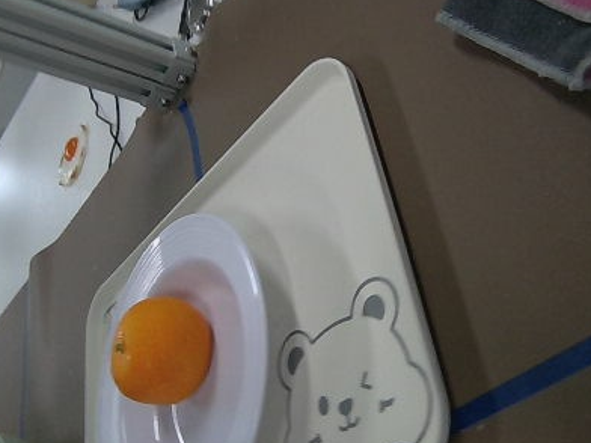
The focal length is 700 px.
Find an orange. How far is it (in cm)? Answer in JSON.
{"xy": [163, 336], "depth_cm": 47.9}
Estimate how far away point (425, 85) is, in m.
0.387
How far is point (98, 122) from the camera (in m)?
1.112
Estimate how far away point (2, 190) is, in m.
1.497
